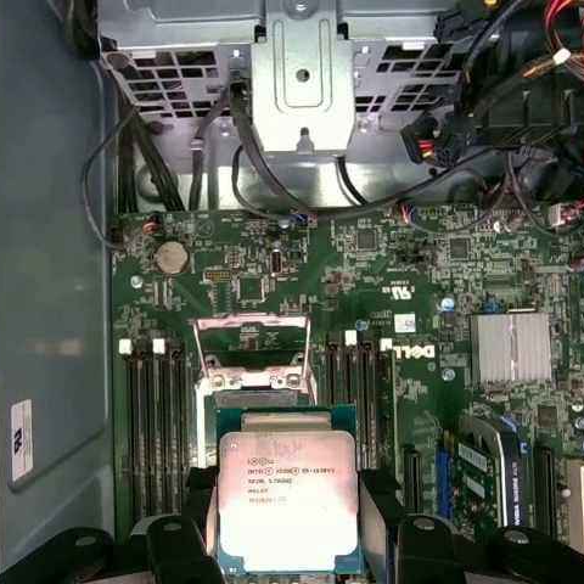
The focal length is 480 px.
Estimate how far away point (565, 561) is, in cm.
9.1
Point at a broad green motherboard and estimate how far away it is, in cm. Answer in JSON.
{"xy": [455, 335], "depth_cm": 30.1}
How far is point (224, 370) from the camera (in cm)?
29.5
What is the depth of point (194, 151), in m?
0.32
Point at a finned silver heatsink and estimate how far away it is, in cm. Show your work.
Position in the image: (511, 343)
Edges: (473, 350), (550, 345)
Span in pixels = √((550 - 473)² + (350 - 345)²) = 77 px
True span ≈ 4.6 cm
Depth = focal length · true span / span in pixels = 480 · 4.6 / 77 = 28.7 cm
